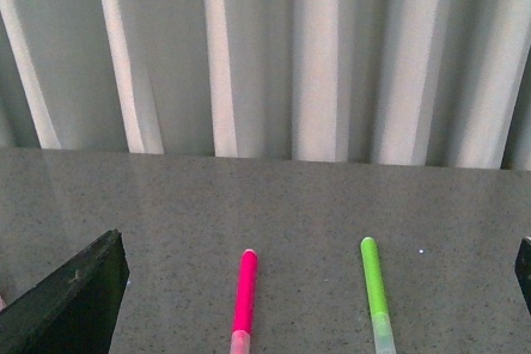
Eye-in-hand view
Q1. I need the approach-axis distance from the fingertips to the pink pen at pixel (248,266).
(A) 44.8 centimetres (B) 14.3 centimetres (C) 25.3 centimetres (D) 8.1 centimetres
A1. (C)

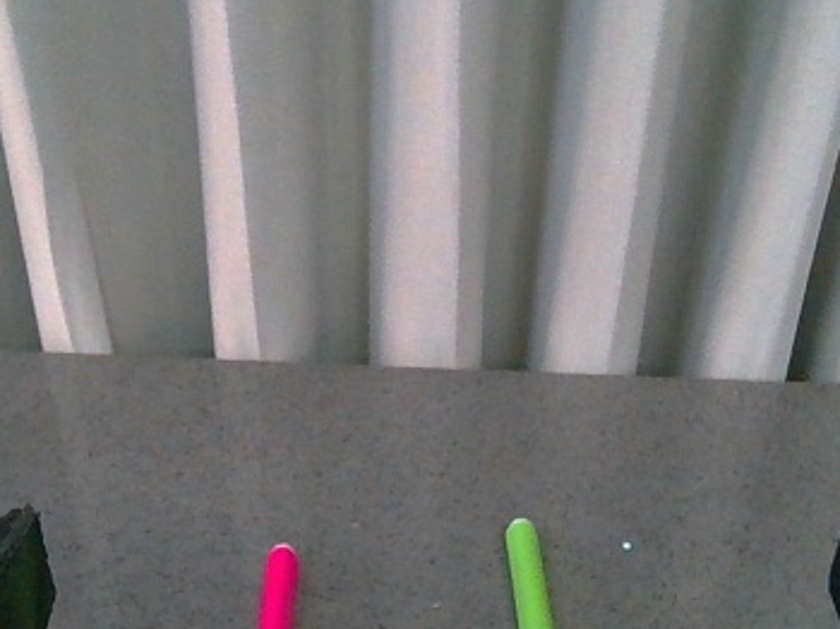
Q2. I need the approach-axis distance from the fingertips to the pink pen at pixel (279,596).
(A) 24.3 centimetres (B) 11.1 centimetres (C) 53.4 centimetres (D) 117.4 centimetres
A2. (A)

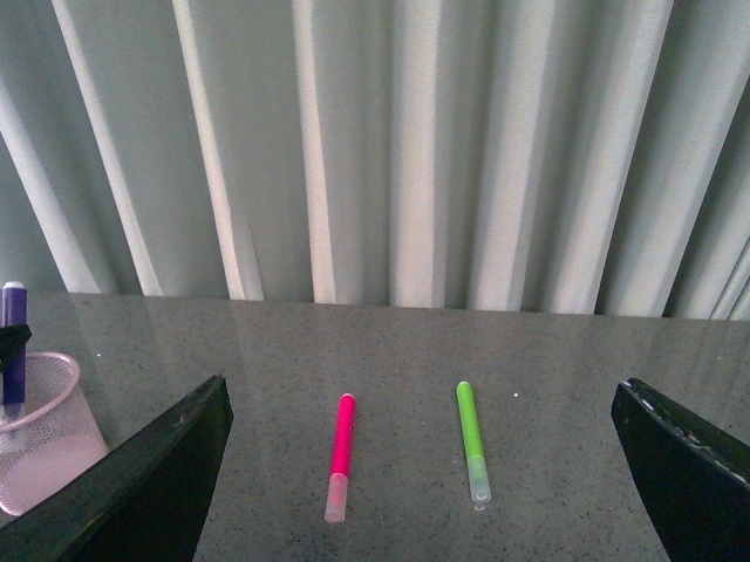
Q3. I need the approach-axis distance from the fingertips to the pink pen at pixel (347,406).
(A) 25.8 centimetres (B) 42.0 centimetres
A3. (A)

